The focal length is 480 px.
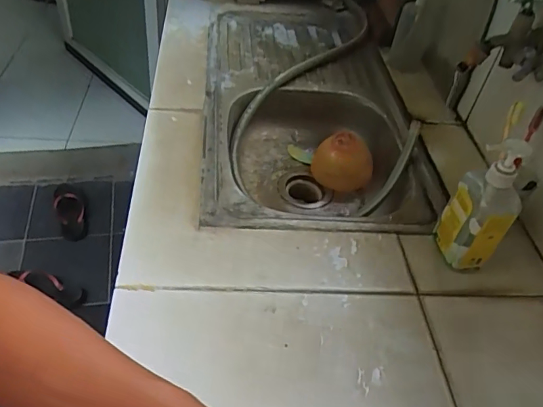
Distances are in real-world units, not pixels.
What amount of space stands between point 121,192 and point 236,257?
1.276 metres

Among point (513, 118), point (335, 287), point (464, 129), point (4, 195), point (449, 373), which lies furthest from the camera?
point (4, 195)

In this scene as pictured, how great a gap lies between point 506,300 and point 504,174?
17.4cm

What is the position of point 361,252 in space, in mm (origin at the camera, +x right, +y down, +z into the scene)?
(129, 70, 707)

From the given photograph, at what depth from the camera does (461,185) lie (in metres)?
0.650

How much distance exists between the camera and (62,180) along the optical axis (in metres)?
1.891

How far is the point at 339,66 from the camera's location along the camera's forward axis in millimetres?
1043

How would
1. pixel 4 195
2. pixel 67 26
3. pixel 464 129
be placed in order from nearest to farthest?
pixel 464 129 < pixel 4 195 < pixel 67 26

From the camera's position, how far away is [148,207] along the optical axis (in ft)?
2.317

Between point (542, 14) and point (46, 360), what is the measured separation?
782 mm

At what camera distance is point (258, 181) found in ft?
3.096

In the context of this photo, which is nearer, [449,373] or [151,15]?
[449,373]

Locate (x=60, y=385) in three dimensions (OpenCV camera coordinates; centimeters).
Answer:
(-14.4, 12.4, 32.3)

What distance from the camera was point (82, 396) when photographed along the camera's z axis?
0.323 meters

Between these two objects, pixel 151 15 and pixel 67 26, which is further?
pixel 67 26

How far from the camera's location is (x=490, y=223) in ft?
2.048

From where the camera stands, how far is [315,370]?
1.852 ft

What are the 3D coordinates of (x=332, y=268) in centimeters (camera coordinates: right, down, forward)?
(8.4, 9.0, 67.9)

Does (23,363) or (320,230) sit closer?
(23,363)

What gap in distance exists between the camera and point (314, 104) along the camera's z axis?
1.023 metres

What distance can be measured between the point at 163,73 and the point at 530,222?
2.472 ft

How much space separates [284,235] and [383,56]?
62.5cm

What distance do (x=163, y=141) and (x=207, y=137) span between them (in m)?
0.079
